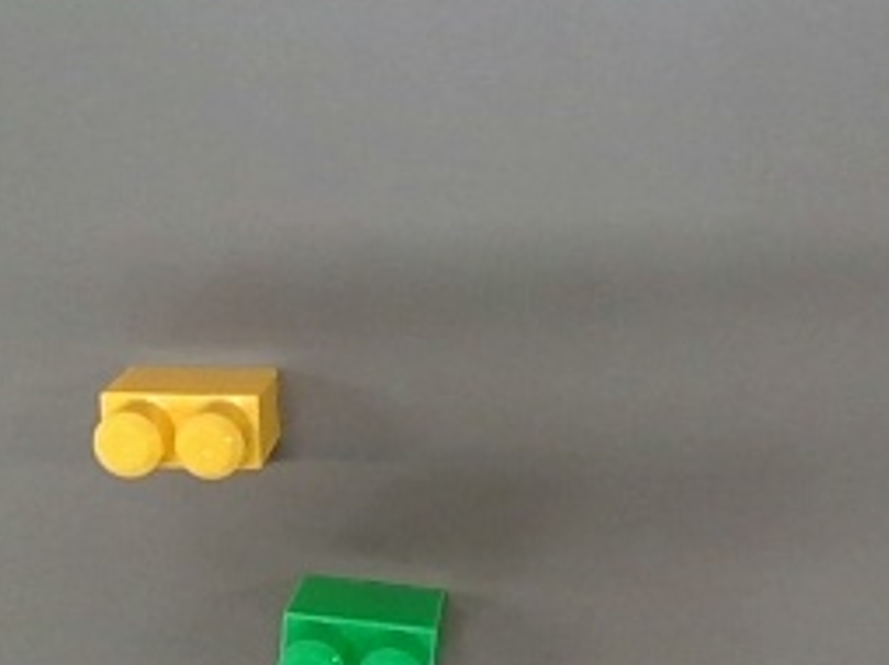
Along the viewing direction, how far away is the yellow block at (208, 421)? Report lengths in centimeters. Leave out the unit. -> 51.8
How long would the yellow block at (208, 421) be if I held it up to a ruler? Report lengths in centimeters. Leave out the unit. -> 6.8
